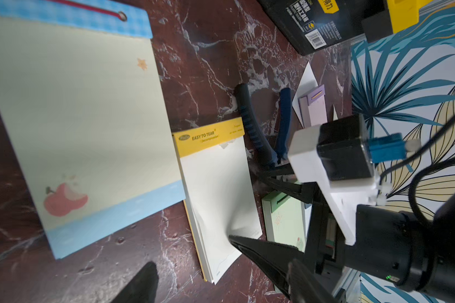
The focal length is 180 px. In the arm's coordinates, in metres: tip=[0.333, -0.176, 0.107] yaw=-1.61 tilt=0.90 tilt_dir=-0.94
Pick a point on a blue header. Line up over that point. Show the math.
Blue header: at (29, 11)
Going straight down, the gripper lands at: (149, 230)
Offset right in the picture ≈ -0.074 m
Offset up in the picture ≈ 0.127 m
Picture right, in the arm's axes = (cos(yaw), sin(yaw)) = (cos(-1.61), sin(-1.61)) = (-0.039, -0.999)
Picture up, in the arm's axes = (-sin(yaw), cos(yaw)) = (0.999, -0.039)
Move = offset right × picture right + offset up × picture up = -0.074 × (-0.039, -0.999) + 0.127 × (0.999, -0.039) = (0.130, 0.069) m
Goal = tip + move = (0.333, -0.176) + (0.130, 0.069) = (0.463, -0.107) m
Length of the move = √(0.130² + 0.069²) = 0.147 m
Already lined up (within 0.02 m)? 0.147 ≥ 0.02, so no
